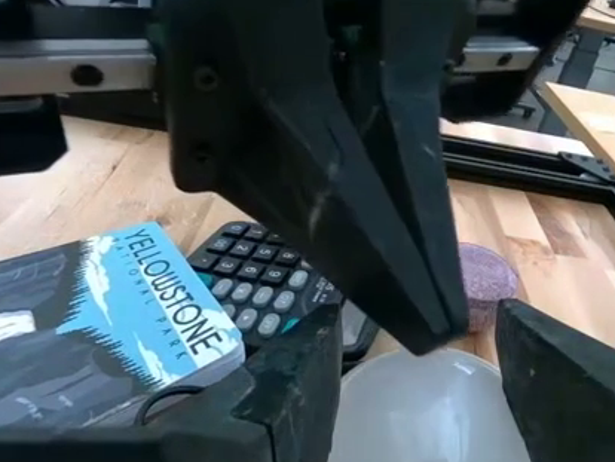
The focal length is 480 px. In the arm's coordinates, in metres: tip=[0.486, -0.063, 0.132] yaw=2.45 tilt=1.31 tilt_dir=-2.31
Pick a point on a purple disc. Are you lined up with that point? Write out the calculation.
Purple disc: at (489, 278)
Spot straight below the gripper: (419, 333)
Offset right in the picture ≈ 0.081 m
Offset up in the picture ≈ 0.156 m
Picture right, in the arm's axes = (cos(yaw), sin(yaw)) = (cos(2.45), sin(2.45)) = (-0.770, 0.638)
Picture up, in the arm's axes = (-sin(yaw), cos(yaw)) = (-0.638, -0.770)
Move = offset right * picture right + offset up * picture up = 0.081 * (-0.770, 0.638) + 0.156 * (-0.638, -0.770) = (-0.162, -0.068) m
Target = tip + move = (0.486, -0.063) + (-0.162, -0.068) = (0.324, -0.131) m
Length of the move = sqrt((-0.162)^2 + (-0.068)^2) = 0.176 m
Lined up (within 0.02 m)? 0.176 >= 0.02, so no
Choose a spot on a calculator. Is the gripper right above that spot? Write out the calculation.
Calculator: at (268, 287)
Spot straight below the gripper: (419, 333)
Offset right in the picture ≈ -0.048 m
Offset up in the picture ≈ 0.115 m
Picture right, in the arm's axes = (cos(yaw), sin(yaw)) = (cos(2.45), sin(2.45)) = (-0.770, 0.638)
Picture up, in the arm's axes = (-sin(yaw), cos(yaw)) = (-0.638, -0.770)
Move = offset right * picture right + offset up * picture up = -0.048 * (-0.770, 0.638) + 0.115 * (-0.638, -0.770) = (-0.036, -0.119) m
Target = tip + move = (0.486, -0.063) + (-0.036, -0.119) = (0.450, -0.182) m
Length of the move = sqrt((-0.036)^2 + (-0.119)^2) = 0.124 m
Lined up (within 0.02 m)? 0.124 >= 0.02, so no
